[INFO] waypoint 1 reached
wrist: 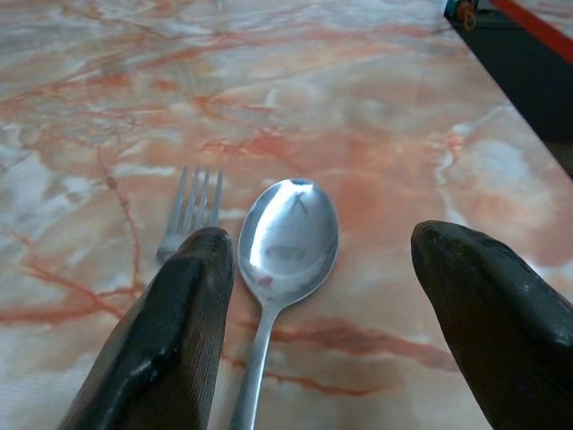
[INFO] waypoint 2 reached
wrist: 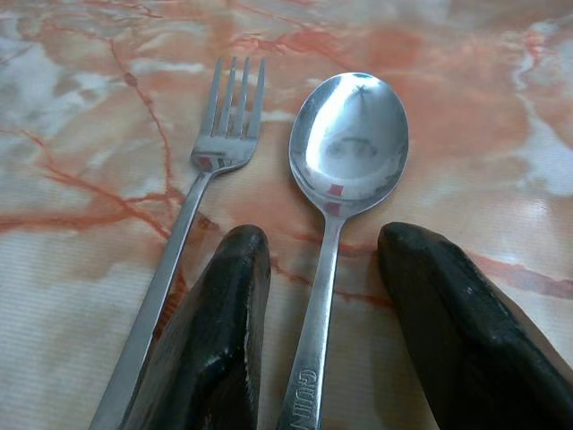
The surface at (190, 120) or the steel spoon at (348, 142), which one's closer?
the steel spoon at (348, 142)
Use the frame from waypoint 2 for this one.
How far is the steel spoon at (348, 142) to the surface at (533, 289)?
2.6 inches
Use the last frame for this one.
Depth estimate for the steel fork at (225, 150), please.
5.1 inches
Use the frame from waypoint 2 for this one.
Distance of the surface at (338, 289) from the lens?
3.9 inches
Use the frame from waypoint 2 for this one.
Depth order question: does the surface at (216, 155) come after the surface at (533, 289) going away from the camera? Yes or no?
yes
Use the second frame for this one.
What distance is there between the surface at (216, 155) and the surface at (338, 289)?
2.5 inches
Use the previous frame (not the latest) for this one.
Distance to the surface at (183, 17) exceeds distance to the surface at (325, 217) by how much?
11.5 inches
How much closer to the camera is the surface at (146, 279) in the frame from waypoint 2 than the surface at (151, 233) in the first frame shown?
2.4 inches
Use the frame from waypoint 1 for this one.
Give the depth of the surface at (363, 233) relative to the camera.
6.2 inches
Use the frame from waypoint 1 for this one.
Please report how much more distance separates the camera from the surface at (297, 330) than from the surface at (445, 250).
1.7 inches
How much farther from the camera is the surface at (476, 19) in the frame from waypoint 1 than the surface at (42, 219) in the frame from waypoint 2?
29.2 inches
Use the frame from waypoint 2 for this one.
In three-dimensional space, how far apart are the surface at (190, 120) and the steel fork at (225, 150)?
1.0 inches
